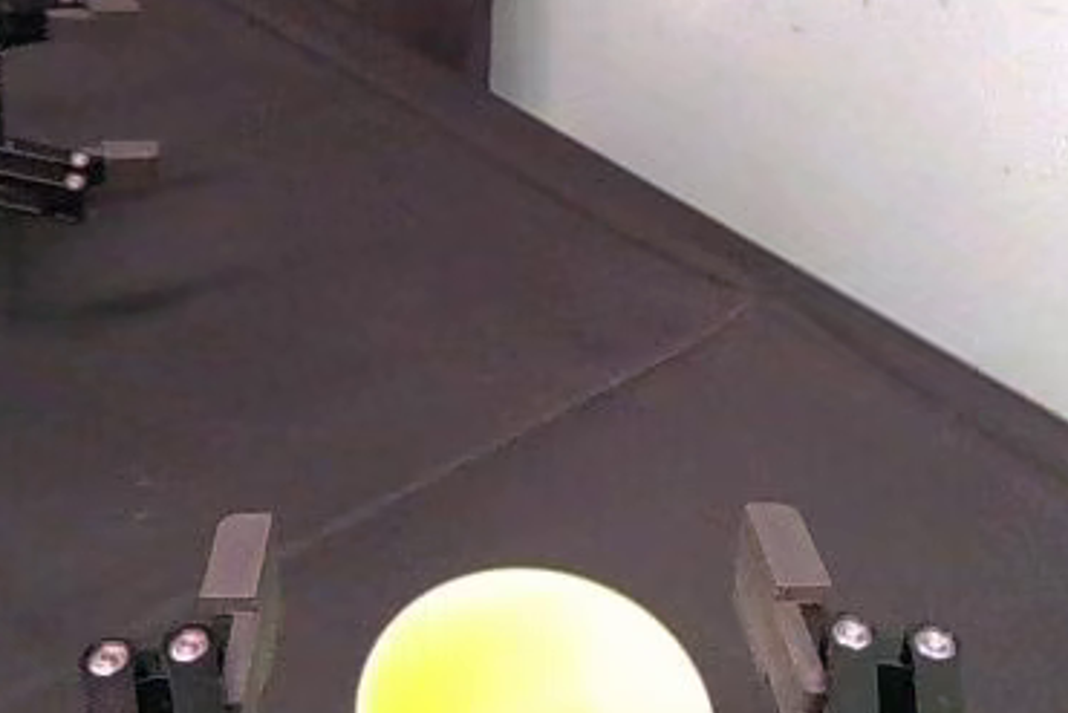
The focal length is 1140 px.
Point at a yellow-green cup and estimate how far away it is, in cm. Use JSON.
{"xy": [518, 671], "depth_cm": 22.6}
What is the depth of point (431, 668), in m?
0.222
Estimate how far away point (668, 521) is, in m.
0.372
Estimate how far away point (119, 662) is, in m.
0.152
